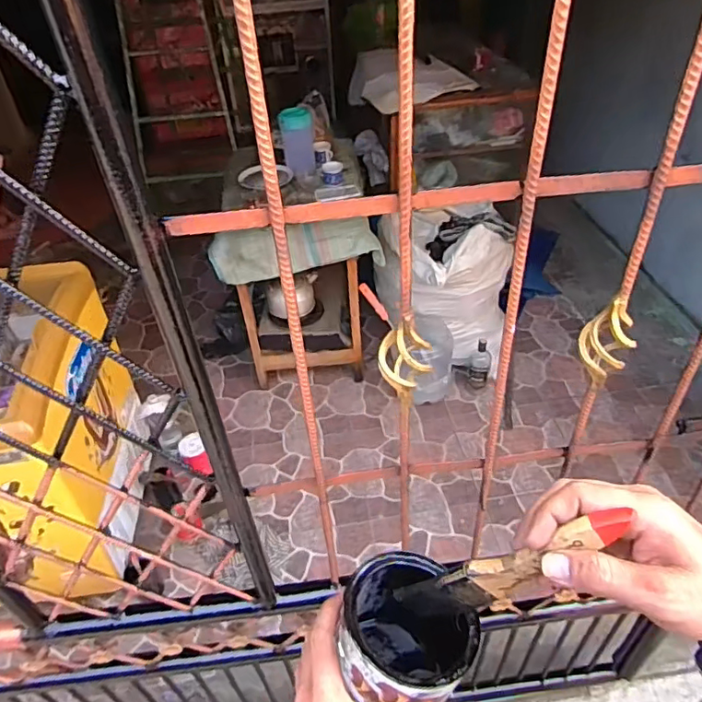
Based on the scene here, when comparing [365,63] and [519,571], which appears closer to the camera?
[519,571]

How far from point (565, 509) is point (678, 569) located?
6.2 cm

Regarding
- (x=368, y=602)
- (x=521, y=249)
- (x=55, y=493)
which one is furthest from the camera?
(x=55, y=493)

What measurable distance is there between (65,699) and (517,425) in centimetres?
171.1

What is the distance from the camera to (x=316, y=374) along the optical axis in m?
2.359

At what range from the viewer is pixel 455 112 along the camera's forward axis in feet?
7.741

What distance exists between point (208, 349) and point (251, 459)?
0.642 metres

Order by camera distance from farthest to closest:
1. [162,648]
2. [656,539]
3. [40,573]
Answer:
[162,648] → [40,573] → [656,539]

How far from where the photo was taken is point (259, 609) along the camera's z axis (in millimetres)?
965

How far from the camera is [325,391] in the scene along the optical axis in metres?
2.342

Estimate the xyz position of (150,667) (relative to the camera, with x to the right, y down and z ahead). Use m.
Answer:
(-0.401, 0.633, 1.099)

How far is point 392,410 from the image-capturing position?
2.200m

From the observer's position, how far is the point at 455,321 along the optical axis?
2139 mm

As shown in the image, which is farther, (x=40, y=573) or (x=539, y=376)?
(x=539, y=376)

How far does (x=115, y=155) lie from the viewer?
0.443 m

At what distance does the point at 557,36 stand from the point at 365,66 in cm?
244.4

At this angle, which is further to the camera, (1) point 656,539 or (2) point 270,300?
(2) point 270,300

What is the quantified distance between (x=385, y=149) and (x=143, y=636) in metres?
2.109

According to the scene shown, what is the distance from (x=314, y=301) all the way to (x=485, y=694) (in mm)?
1431

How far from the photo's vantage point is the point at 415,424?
2219 mm

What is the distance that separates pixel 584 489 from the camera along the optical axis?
1.038ft

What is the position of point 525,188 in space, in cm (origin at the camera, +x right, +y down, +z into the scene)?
(16.5, -15.4, 52.0)

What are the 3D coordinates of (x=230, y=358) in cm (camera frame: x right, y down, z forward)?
(-53.7, 3.5, 245.5)
